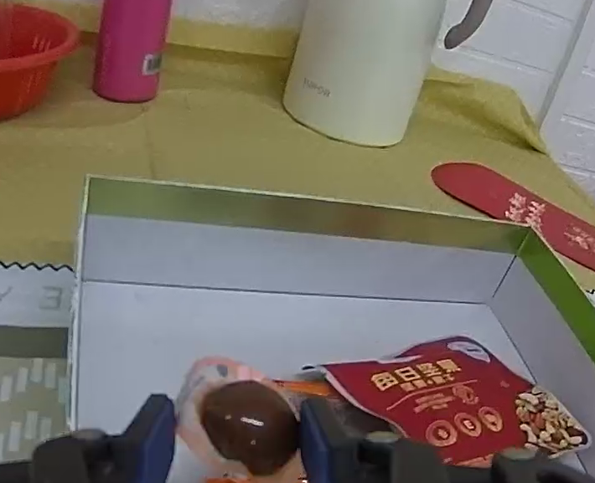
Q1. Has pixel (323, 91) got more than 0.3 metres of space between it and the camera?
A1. Yes

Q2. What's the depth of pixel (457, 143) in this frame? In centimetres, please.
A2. Approx. 67.3 centimetres

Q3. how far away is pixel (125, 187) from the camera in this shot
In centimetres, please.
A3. Approx. 30.2 centimetres

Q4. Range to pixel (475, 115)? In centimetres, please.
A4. Approx. 72.0 centimetres

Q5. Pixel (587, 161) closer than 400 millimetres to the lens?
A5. No

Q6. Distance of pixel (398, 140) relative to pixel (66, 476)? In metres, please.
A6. Approx. 0.570 metres

